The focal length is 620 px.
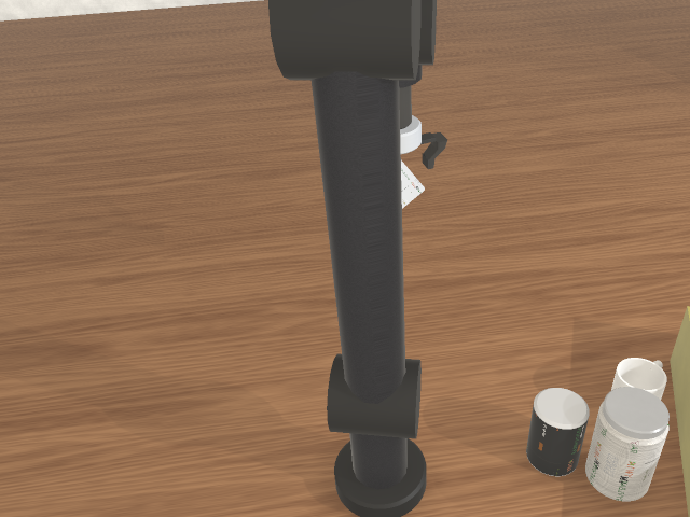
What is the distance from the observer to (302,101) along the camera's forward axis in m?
2.169

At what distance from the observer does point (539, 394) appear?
0.865 metres

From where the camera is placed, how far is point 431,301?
1225 mm

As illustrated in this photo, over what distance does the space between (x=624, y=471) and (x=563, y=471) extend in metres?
0.092

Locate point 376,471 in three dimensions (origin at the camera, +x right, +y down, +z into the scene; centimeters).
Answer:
(4.2, 28.2, 82.3)

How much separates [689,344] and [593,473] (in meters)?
0.262

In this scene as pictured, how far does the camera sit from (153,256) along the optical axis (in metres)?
1.422

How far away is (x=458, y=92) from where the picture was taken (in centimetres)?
215.7

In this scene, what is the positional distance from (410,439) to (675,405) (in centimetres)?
43.1

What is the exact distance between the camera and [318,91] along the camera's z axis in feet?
1.721

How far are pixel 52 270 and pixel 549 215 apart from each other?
113.7 cm

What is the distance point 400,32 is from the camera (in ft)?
1.510

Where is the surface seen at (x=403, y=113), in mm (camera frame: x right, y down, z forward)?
(80, -197, 844)

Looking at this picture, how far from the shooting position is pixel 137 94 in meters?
2.334

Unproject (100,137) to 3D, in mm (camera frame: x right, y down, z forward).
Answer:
(-777, -387, 2015)

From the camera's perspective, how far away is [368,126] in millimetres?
528
